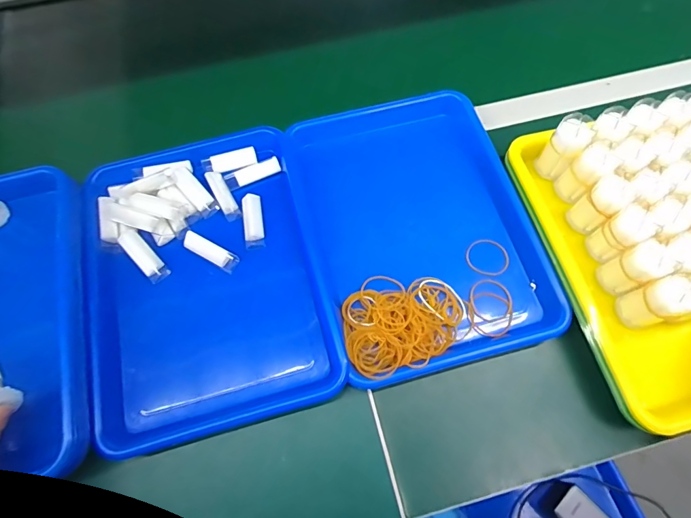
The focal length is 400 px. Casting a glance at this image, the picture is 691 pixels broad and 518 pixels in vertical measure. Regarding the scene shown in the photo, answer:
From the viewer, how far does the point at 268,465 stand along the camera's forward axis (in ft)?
1.326

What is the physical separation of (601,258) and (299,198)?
1.133 feet

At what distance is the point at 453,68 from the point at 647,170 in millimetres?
434

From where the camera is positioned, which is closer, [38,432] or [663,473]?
[38,432]

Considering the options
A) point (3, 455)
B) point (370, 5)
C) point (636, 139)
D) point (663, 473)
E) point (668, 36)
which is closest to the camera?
point (3, 455)

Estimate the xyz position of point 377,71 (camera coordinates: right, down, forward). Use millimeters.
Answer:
(57, -341, 722)

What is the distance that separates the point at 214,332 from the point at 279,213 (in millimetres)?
154

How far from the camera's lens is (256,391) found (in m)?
0.412

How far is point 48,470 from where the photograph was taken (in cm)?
34.6

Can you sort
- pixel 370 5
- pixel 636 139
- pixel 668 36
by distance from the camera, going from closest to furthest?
pixel 636 139 → pixel 668 36 → pixel 370 5

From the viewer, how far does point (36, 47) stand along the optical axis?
2.142 feet

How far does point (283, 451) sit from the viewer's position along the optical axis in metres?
0.407

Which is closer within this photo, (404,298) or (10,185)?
(404,298)

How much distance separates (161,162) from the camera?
0.499 metres

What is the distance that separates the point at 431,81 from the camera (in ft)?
2.452

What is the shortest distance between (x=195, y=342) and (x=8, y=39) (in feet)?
1.956

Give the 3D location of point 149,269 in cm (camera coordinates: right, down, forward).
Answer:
(-21.8, 1.2, 44.3)

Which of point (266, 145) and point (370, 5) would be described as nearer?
point (266, 145)

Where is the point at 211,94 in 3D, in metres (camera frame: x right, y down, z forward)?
(-0.236, -0.289, 0.697)

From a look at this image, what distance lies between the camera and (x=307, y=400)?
40.0 cm

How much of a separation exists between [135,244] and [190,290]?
80 millimetres

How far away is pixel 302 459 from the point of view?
40.6cm

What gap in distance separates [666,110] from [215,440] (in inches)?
23.53
